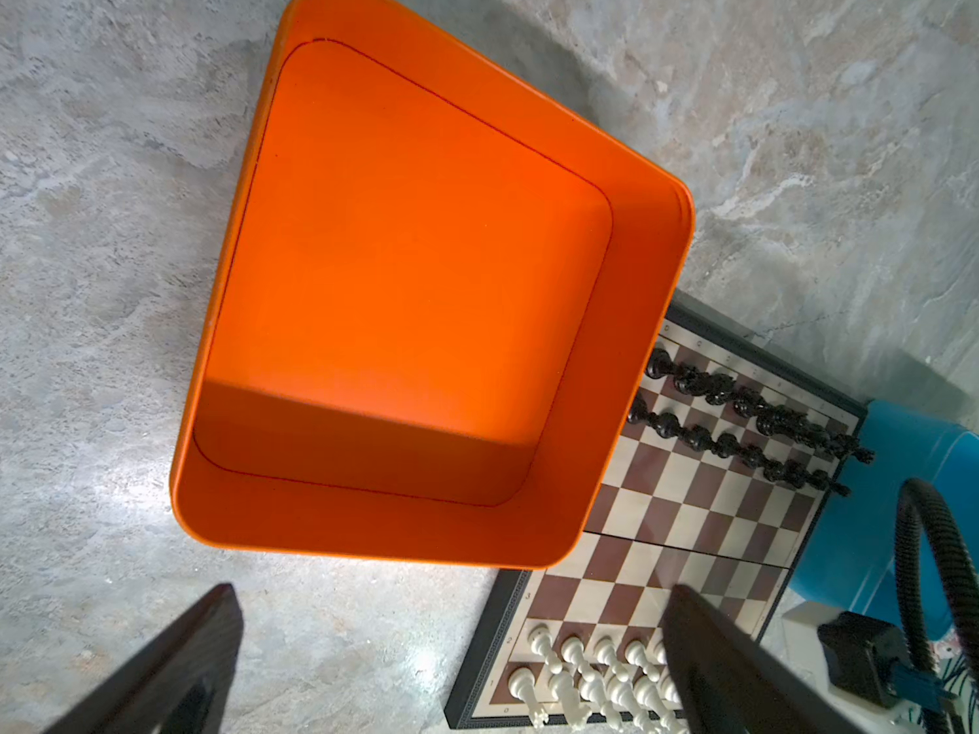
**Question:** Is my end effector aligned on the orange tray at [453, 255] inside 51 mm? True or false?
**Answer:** true

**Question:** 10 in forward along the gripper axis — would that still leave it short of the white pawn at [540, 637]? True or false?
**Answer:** false

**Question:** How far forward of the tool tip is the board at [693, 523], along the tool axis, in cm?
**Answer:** 17.1

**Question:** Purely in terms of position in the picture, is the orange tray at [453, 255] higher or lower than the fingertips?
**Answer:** higher

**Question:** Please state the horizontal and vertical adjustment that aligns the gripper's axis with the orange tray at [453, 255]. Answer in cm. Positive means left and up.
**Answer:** [-0.4, 2.9]

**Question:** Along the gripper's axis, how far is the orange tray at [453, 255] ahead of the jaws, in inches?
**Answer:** 6.2

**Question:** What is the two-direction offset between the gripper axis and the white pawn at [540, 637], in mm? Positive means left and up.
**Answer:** [-60, -193]

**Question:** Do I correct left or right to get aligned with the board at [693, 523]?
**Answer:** right

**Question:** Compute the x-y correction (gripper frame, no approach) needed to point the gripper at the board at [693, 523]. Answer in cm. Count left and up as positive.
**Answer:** [-17.8, -15.9]

